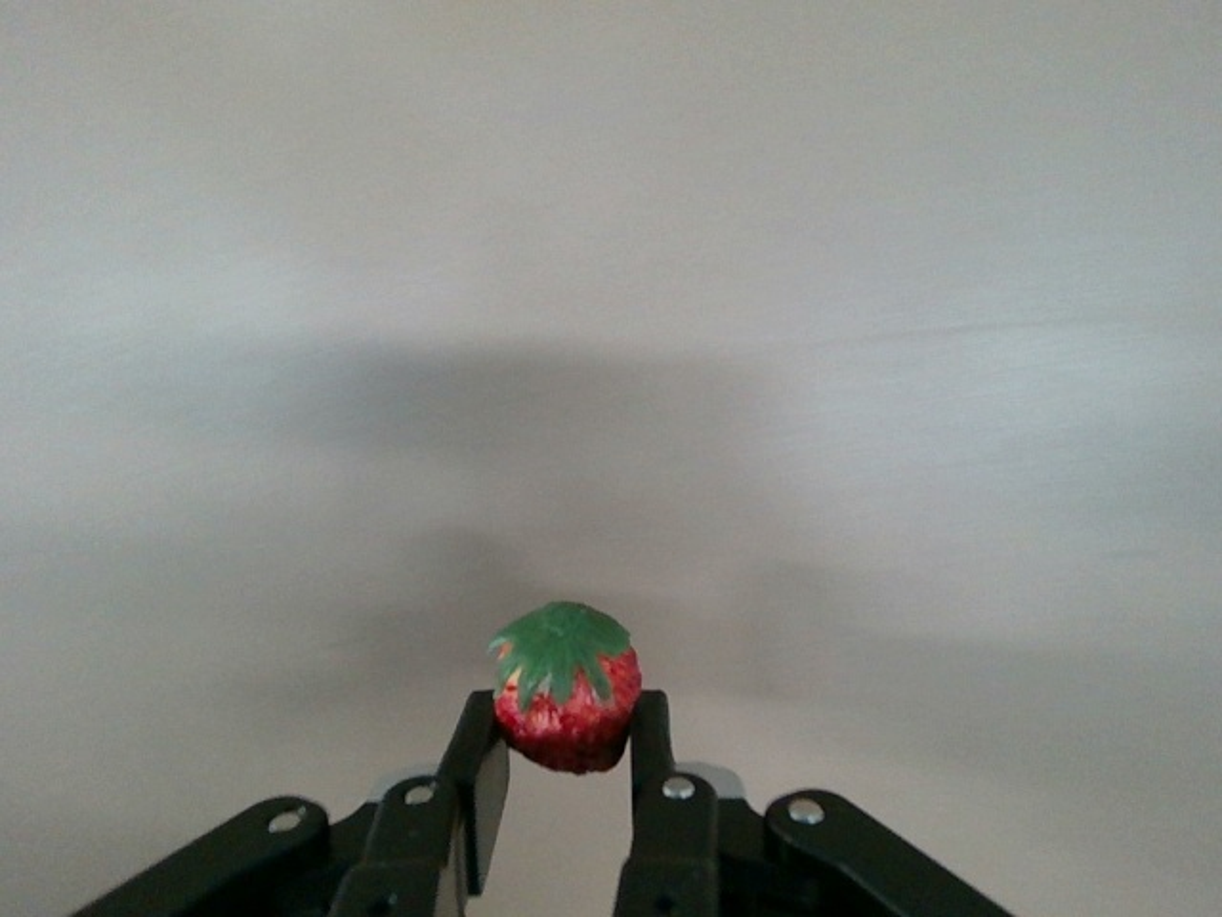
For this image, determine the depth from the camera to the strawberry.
Approx. 5.7 inches.
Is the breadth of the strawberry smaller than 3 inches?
Yep.
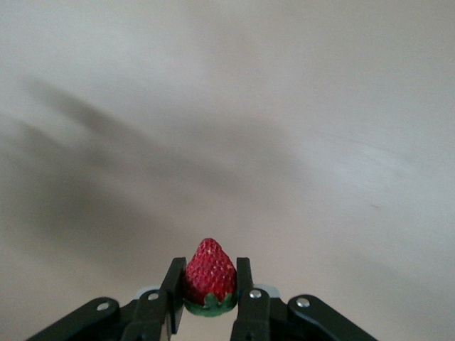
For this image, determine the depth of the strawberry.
Approx. 5.3 inches.
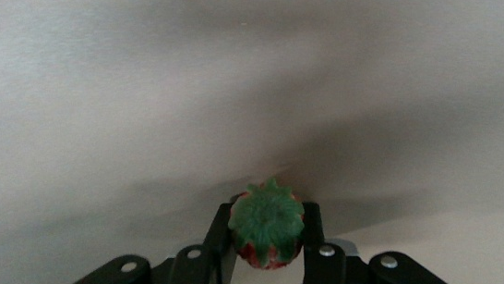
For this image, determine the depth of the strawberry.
Approx. 5.1 inches.
